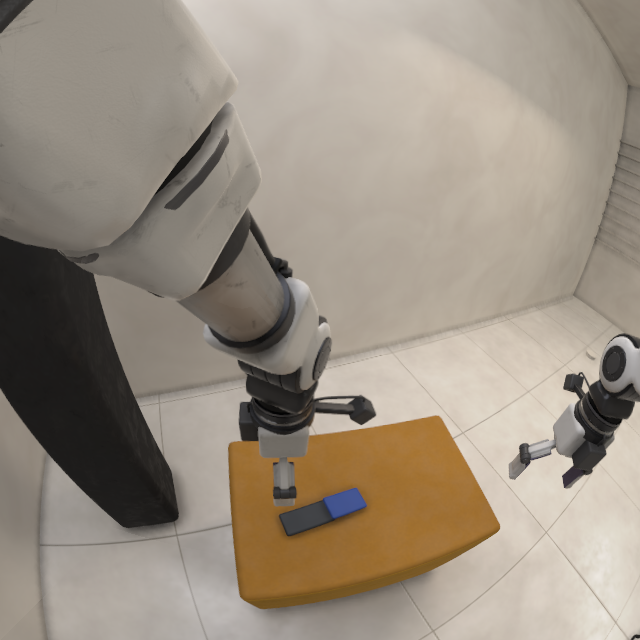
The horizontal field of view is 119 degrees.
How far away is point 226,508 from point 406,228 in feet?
4.294

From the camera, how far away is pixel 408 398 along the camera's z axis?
4.465 ft

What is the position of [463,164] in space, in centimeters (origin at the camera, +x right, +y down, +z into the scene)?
(67.1, -72.7, 120.1)

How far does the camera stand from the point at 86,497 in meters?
0.741

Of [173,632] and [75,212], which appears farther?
[173,632]

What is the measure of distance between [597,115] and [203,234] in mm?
3182

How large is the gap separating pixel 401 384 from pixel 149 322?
1.152m

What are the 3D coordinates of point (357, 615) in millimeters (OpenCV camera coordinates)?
(108, 847, 585)

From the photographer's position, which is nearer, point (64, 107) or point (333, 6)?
point (64, 107)

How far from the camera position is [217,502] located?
0.862 m

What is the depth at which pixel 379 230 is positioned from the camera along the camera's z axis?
48.32 inches

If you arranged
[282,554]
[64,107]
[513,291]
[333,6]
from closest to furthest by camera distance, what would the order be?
1. [64,107]
2. [282,554]
3. [333,6]
4. [513,291]

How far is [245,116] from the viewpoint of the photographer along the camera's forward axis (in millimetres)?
781

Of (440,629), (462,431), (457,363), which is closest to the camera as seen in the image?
(440,629)

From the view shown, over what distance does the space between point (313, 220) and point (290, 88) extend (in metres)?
0.485

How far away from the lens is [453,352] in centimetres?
168.9

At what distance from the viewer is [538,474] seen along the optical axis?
0.989 m

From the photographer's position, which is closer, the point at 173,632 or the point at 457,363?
the point at 173,632

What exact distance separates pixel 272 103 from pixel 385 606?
1.567 metres

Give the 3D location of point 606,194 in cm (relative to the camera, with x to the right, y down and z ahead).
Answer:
(307.8, -134.8, 207.1)

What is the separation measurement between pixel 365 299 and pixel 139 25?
1400 mm

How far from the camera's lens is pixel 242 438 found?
0.314 m

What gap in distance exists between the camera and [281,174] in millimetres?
939
